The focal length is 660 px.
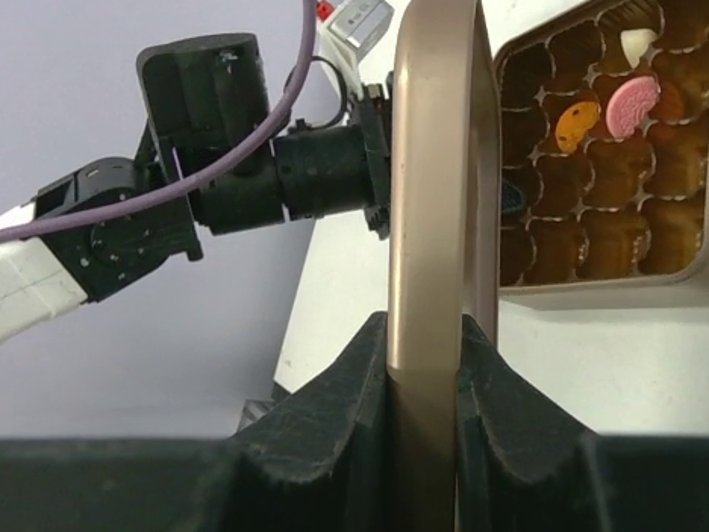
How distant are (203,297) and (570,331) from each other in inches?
20.07

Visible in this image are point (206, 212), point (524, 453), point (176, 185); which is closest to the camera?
point (524, 453)

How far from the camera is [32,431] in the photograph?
756mm

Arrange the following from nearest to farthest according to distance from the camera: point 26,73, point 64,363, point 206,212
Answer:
point 206,212
point 26,73
point 64,363

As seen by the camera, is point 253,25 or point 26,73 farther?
point 253,25

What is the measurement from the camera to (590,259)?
1.238 feet

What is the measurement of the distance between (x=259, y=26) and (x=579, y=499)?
837mm

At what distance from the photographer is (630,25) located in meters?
0.37

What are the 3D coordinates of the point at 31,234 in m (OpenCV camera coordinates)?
(-0.172, -0.018, 0.374)

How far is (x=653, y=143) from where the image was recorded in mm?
355

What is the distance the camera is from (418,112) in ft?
0.35

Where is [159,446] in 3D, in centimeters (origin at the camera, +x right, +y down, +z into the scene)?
(-1.0, 0.9, 3.5)

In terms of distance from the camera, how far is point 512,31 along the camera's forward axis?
547 mm

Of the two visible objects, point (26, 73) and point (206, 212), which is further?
point (26, 73)

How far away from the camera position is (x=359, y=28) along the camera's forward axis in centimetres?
42.1

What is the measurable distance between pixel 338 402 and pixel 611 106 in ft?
1.11

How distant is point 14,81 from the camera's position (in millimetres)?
705

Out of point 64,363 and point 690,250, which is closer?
point 690,250

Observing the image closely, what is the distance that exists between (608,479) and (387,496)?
7.9cm

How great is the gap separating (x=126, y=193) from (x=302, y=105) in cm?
47.9

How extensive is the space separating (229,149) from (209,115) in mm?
22

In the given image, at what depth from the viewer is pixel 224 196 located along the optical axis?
0.41 meters

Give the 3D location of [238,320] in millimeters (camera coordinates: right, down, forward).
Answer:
(-140, 67, 840)
